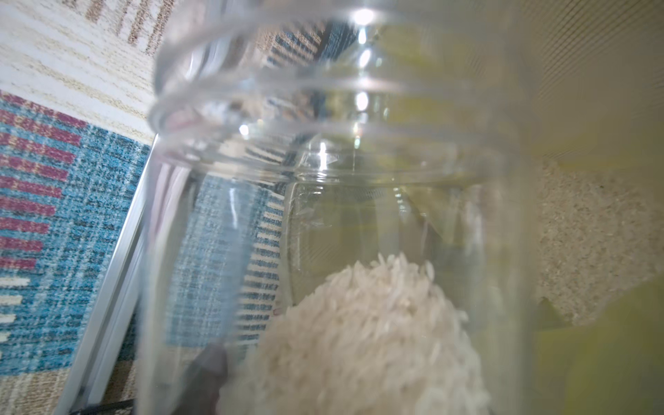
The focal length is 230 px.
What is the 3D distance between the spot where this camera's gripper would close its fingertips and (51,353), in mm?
306

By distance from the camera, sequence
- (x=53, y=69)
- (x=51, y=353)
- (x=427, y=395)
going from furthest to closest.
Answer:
1. (x=51, y=353)
2. (x=53, y=69)
3. (x=427, y=395)

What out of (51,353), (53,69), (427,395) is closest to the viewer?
(427,395)

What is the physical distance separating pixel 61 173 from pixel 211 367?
0.22 meters

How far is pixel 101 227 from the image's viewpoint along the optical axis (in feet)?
0.77

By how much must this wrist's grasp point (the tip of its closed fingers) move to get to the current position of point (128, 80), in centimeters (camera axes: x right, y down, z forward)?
(-18.6, -15.9, 12.9)

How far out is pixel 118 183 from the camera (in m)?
0.24

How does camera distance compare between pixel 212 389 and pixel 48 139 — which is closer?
pixel 212 389

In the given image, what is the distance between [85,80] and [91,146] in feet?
0.18

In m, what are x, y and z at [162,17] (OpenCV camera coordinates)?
(-0.155, -0.169, 0.227)

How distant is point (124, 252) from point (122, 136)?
4.50 inches

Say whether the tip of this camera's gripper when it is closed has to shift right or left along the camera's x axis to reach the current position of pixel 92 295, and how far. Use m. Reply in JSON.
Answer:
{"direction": "left", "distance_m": 0.236}

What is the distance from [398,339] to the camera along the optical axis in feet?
0.34

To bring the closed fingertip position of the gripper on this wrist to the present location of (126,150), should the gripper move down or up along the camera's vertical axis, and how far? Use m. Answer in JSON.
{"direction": "up", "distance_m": 0.098}

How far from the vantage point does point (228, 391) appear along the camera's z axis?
7.8cm

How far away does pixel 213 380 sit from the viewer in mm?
69

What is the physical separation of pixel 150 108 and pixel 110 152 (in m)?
0.08

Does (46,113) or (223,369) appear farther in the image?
(46,113)

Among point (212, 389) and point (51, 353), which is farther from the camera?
point (51, 353)

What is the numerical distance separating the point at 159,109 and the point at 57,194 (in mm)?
130

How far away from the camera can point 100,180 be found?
229 millimetres

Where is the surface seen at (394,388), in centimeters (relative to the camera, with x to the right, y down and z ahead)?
(2.6, 6.1, 8.1)

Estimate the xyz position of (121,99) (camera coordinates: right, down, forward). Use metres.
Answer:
(-0.192, -0.092, 0.224)

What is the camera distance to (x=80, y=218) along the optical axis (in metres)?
0.23

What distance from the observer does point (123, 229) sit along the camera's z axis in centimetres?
24.6

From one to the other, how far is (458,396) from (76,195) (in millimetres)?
331

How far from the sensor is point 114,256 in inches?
9.65
